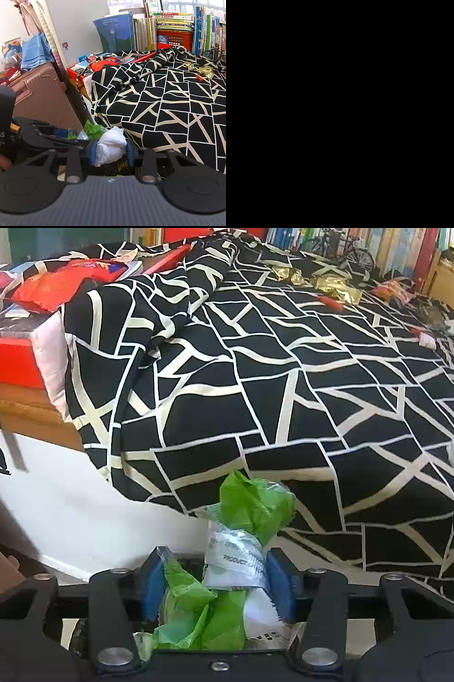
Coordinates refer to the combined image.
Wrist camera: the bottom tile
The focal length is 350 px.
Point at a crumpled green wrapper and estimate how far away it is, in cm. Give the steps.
Pixel: (254, 503)
Opposite edges: (240, 530), (268, 481)
Apparent size = sqrt((268 - 240)**2 + (530 - 481)**2) = 56 px
Physical size ~ 2.8 cm
Depth = focal length * physical size / apparent size = 350 * 2.8 / 56 = 17.5 cm
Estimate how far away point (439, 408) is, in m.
0.328
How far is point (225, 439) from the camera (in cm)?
26.5
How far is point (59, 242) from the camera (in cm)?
38.8
